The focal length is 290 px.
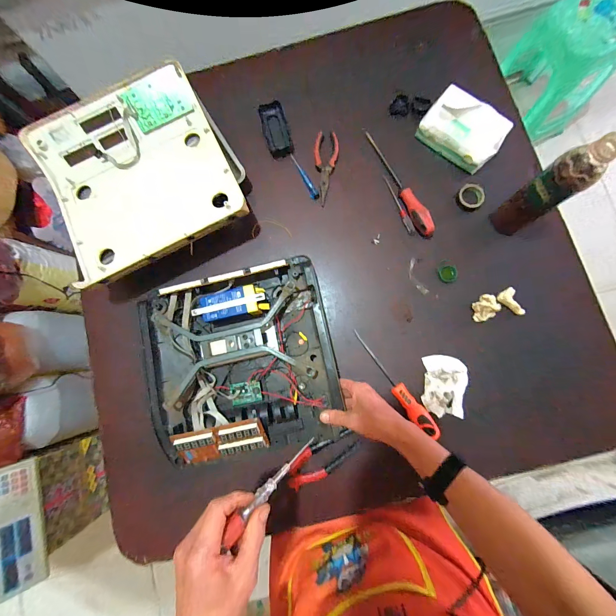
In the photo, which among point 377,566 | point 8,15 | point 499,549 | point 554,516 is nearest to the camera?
point 499,549

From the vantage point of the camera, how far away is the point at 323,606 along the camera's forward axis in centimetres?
43.4

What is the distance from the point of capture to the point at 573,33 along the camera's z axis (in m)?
1.012

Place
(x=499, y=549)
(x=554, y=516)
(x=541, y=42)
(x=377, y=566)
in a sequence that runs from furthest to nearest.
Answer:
(x=541, y=42) → (x=554, y=516) → (x=377, y=566) → (x=499, y=549)

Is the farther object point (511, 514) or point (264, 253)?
point (264, 253)

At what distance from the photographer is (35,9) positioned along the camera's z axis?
0.818 metres

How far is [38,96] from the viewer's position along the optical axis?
4.408ft

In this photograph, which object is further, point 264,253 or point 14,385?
point 14,385

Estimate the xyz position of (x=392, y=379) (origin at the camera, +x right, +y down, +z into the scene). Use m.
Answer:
(0.156, 0.132, 0.530)

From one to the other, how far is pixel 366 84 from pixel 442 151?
222 mm

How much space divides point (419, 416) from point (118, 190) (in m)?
0.724

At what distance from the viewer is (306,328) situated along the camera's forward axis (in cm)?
51.8

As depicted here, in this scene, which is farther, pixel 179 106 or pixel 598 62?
pixel 598 62

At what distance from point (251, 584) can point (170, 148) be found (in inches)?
27.81

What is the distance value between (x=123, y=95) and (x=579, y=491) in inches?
67.34

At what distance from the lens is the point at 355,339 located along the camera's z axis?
55.1cm

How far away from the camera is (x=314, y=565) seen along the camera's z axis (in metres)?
0.492

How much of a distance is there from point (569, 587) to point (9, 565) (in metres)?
1.212

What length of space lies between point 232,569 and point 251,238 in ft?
1.675

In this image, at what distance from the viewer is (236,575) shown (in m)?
0.284

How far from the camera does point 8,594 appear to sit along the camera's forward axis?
74.1cm

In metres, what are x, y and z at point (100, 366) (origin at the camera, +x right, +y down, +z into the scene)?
(-0.408, 0.114, 0.567)

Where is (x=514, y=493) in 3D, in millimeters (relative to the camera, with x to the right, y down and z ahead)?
(770, 693, 1077)
